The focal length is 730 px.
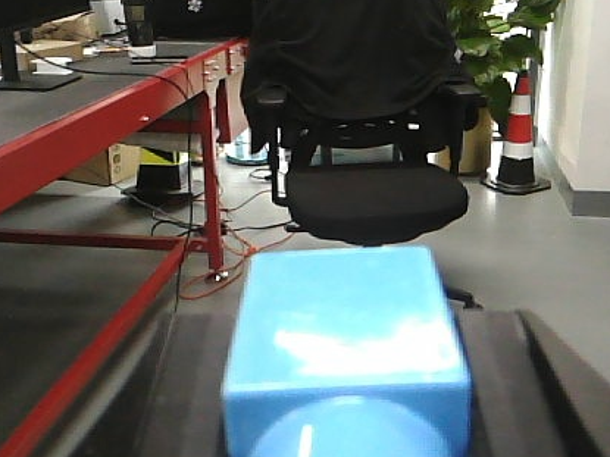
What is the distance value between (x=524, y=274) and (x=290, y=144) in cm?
89.1

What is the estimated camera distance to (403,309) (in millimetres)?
99

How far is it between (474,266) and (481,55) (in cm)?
108.9

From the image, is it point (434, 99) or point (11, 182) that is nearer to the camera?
point (11, 182)

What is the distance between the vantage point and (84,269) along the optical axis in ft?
8.30

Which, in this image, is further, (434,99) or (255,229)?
(255,229)

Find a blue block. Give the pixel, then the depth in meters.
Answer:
(344, 382), 0.088 meters

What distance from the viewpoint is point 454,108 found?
210.8 cm

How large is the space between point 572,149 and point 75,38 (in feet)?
6.17

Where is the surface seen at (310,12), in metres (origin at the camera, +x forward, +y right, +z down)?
(2.181, 0.017, -0.659)

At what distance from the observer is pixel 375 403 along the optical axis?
87 millimetres

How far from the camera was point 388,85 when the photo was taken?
221.7cm

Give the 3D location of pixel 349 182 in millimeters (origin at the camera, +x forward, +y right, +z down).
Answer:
(2074, 126, -130)

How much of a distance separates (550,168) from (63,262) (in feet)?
6.81

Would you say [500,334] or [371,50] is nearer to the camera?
[500,334]

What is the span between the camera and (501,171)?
320.0cm

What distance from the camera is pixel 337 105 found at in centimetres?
220.9

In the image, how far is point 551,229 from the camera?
2731 mm
